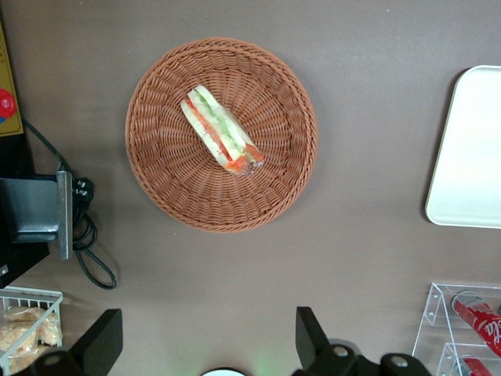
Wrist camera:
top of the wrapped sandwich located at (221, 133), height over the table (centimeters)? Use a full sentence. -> Measured up from the table, the highest point of the wrapped sandwich located at (221, 133) is at 13.0cm.
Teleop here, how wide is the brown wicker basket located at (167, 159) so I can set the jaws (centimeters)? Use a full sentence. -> Width-wise, the brown wicker basket located at (167, 159) comes in at 28.9cm.
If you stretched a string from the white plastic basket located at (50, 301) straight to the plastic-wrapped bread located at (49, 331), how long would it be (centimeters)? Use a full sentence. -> Taking depth into account, the white plastic basket located at (50, 301) and the plastic-wrapped bread located at (49, 331) are 5.8cm apart.
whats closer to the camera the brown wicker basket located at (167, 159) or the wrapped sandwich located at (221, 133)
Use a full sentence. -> Comparing how far the brown wicker basket located at (167, 159) and the wrapped sandwich located at (221, 133) are from the camera, the nearer is the wrapped sandwich.
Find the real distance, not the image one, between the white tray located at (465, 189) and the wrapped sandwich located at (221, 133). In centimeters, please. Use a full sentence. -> The distance of the white tray located at (465, 189) from the wrapped sandwich located at (221, 133) is about 43.4cm.
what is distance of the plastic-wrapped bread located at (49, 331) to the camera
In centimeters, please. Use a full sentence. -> The distance between the lens and the plastic-wrapped bread located at (49, 331) is 59.3cm.
